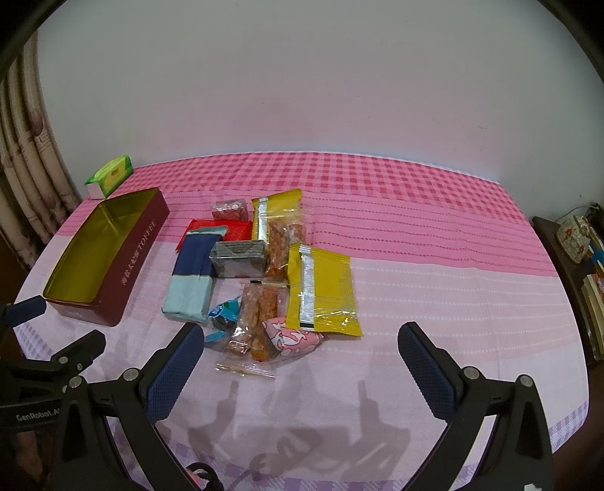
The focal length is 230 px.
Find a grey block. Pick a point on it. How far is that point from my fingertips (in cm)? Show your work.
Where the fingertips would meet: at (302, 319), depth ≈ 12.9 cm
Grey block: at (237, 257), depth ≈ 23.3 cm
Forward = object depth - fingertip depth = 23.3 - 12.9 = 10.4 cm
Right of the fingertips ≈ -6.5 cm
Down from the fingertips ≈ -3.5 cm
Total distance = √(forward² + right² + down²) = √(10.4² + (-6.5)² + (-3.5)²) = 12.8 cm
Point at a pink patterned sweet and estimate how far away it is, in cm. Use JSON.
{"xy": [290, 338], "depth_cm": 17.2}
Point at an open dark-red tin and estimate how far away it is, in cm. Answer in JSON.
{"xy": [110, 249], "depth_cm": 30.3}
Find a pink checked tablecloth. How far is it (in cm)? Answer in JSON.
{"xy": [415, 234], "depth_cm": 29.2}
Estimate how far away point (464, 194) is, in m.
0.365
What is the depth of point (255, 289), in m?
0.222
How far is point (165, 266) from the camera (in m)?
0.272
